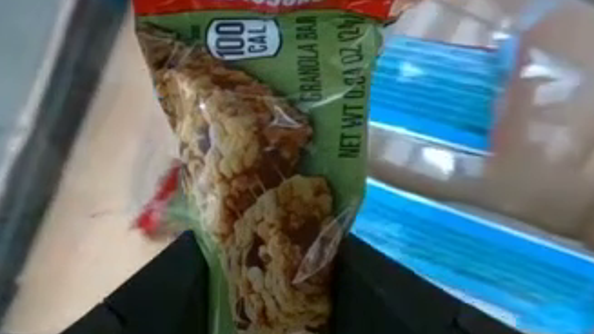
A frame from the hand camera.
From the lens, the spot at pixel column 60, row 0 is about 26cm away.
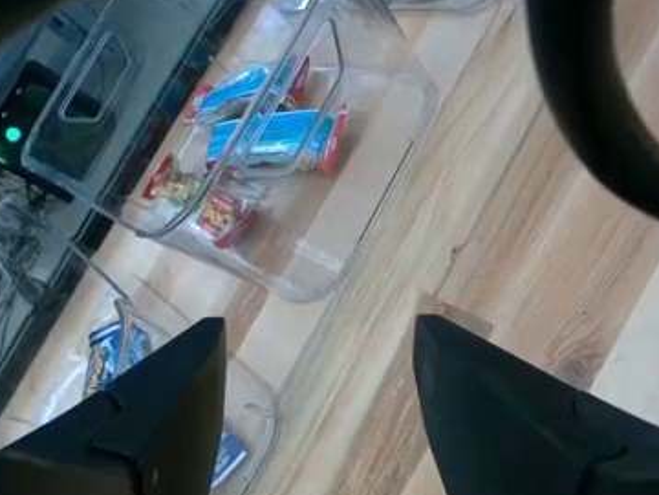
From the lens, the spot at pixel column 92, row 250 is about 50cm away.
